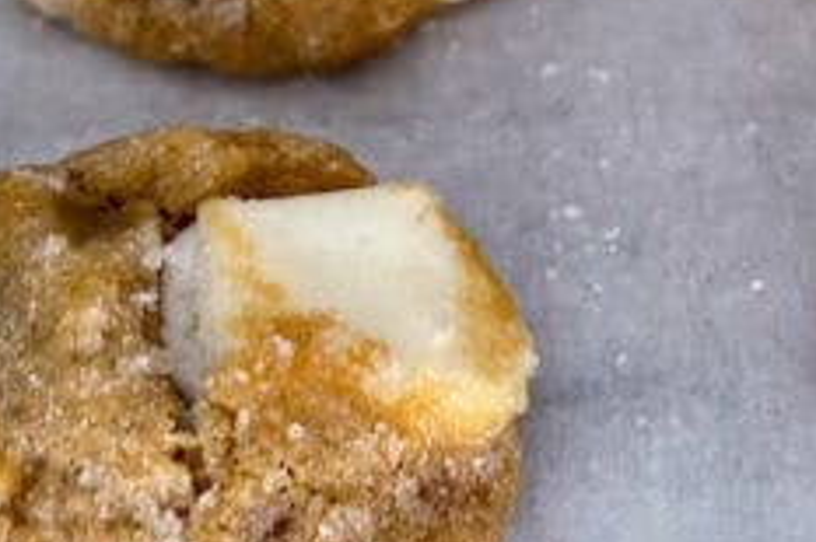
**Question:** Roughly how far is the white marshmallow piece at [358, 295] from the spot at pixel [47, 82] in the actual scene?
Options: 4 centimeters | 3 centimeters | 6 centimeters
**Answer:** 6 centimeters

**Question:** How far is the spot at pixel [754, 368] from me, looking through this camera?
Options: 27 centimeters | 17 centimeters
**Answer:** 27 centimeters

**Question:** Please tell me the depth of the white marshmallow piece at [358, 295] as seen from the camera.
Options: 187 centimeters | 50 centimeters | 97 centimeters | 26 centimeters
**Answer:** 26 centimeters

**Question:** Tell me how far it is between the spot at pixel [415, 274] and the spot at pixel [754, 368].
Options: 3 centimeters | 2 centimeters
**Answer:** 3 centimeters

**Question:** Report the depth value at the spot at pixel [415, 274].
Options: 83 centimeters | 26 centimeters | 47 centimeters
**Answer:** 26 centimeters

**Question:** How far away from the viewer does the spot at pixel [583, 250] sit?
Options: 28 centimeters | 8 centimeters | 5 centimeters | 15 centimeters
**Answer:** 28 centimeters

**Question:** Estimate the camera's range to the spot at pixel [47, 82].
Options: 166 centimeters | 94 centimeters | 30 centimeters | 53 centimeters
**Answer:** 30 centimeters

